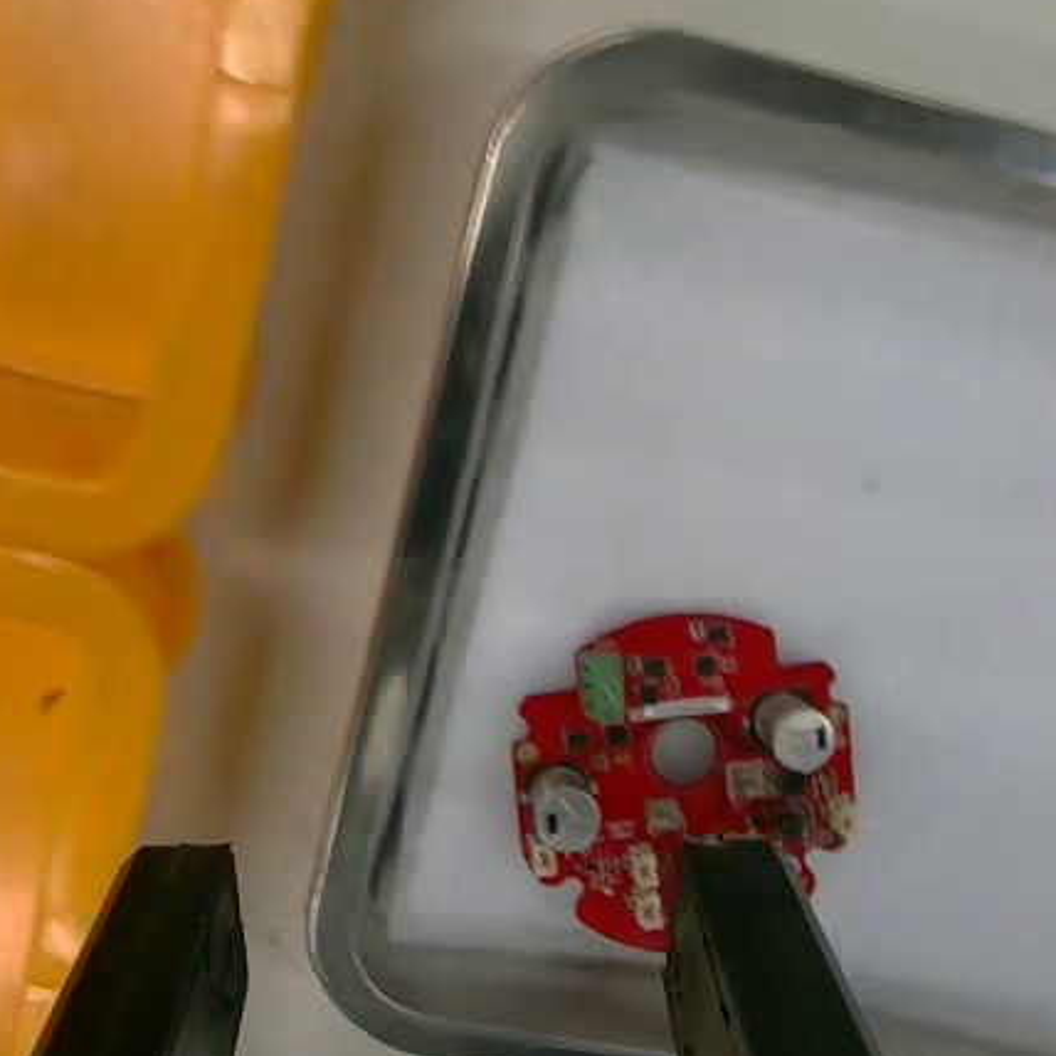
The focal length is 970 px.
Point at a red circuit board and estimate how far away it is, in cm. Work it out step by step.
Position in the image: (610, 738)
Edge pixels: (521, 838), (845, 706)
Size in pixels = sqrt((845 - 521)^2 + (838 - 706)^2) = 350 px
True size ≈ 9.5 cm
Depth = focal length * true size / size in pixels = 970 * 9.5 / 350 = 26.3 cm
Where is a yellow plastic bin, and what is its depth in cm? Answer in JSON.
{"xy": [90, 151], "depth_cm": 23.7}
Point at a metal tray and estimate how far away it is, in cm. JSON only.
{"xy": [534, 169], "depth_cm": 21.5}
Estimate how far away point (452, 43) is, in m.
0.239
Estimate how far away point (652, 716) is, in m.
0.258
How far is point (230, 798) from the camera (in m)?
0.266
